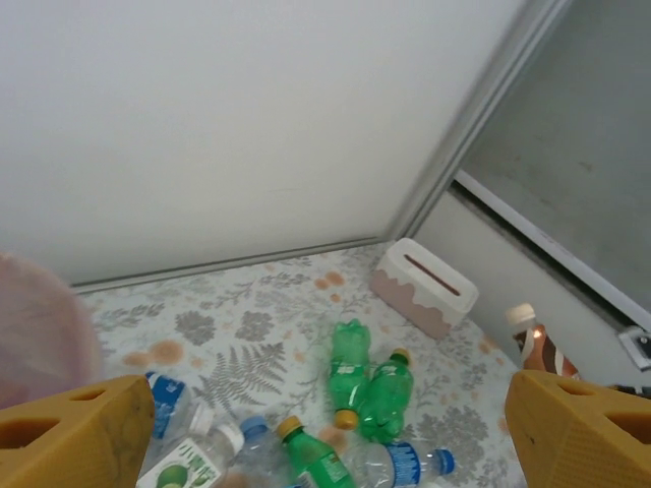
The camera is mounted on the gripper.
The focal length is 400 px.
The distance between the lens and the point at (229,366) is 0.557 metres.
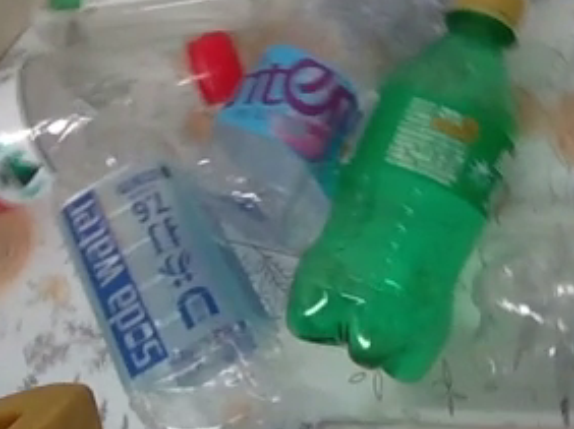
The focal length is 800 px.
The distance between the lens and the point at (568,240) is 0.277 metres.
